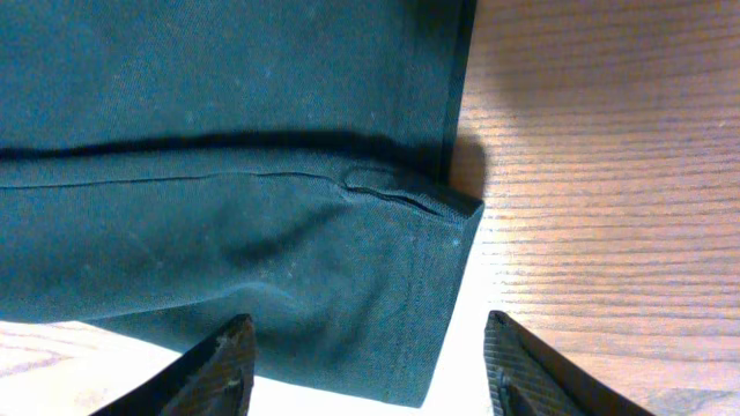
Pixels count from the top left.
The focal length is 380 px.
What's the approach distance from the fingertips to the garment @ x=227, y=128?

I'd say 9.0 centimeters.

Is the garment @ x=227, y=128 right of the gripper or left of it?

Confirmed: left.

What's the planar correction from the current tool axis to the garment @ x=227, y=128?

Move the gripper 6.1 centimeters to the left and 3.4 centimeters up.

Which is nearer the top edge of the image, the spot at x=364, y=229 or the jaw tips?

The spot at x=364, y=229 is nearer the top of the image than the jaw tips.

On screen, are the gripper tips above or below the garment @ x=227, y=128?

The gripper tips appear below the garment @ x=227, y=128 in the shot.

